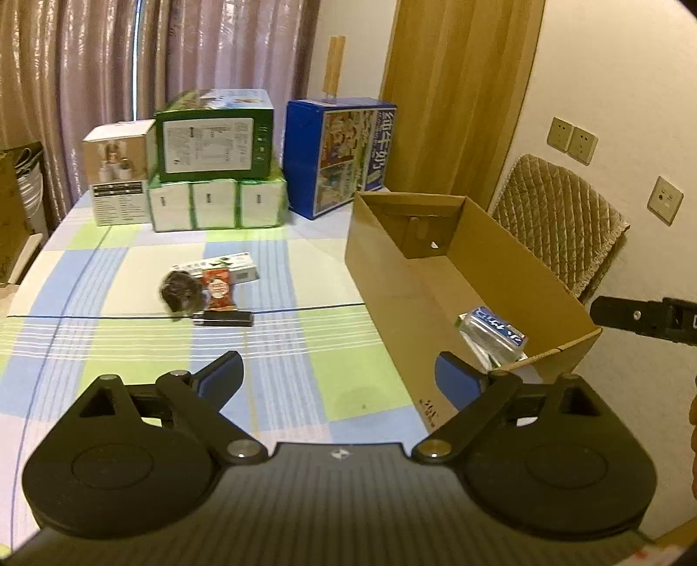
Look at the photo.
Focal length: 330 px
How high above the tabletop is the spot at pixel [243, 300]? ~0 mm
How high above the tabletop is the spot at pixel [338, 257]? ~0 mm
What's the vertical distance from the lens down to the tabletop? ~317 mm
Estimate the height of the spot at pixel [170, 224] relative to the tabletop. ~17 mm
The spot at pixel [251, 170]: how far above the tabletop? ~112 mm
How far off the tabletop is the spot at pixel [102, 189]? ~84 mm
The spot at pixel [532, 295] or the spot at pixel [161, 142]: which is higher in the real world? the spot at pixel [161, 142]
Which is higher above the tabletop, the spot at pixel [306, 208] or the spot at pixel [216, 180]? the spot at pixel [216, 180]
